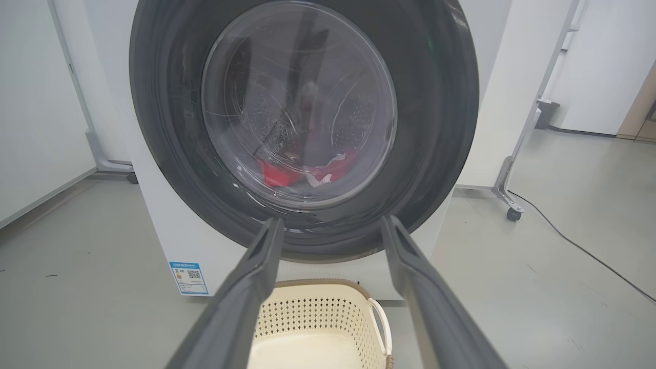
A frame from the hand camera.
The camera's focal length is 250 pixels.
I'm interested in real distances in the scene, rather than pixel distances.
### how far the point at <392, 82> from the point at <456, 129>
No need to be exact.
About 11 cm, straight-line.

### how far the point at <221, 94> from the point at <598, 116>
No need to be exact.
About 354 cm, straight-line.

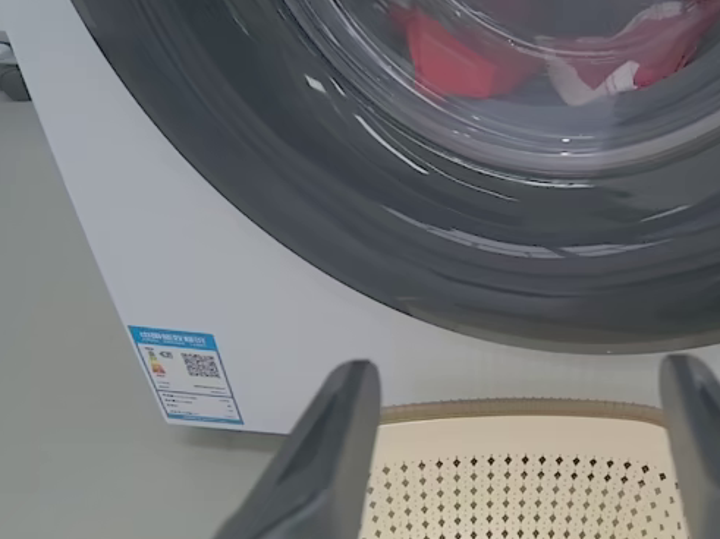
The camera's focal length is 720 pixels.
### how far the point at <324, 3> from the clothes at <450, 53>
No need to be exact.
About 7 cm, straight-line.

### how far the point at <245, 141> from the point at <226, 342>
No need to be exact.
About 20 cm, straight-line.

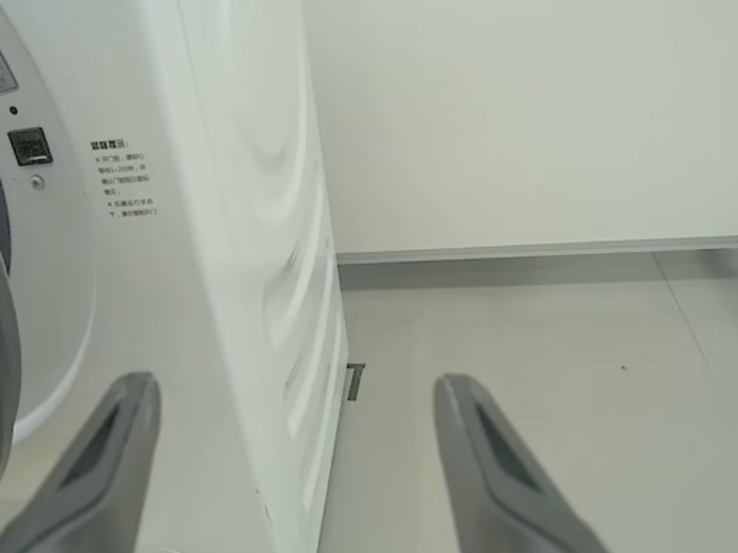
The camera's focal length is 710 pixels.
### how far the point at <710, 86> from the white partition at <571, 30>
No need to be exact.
About 18 cm, straight-line.

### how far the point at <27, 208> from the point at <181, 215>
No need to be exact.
About 10 cm, straight-line.

